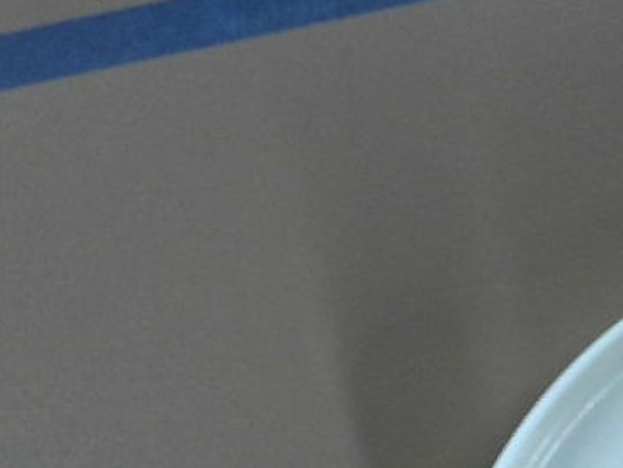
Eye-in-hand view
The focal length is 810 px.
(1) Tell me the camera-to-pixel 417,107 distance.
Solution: Looks like 15.6cm.
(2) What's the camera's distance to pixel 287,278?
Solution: Looks like 15.8cm.
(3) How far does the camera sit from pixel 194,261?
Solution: The camera is 15.9cm from pixel 194,261.
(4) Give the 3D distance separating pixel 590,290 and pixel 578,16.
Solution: Just about 5.3cm.
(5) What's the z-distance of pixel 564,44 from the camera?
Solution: It's about 15.5cm away.
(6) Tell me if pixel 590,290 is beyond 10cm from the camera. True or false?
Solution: true
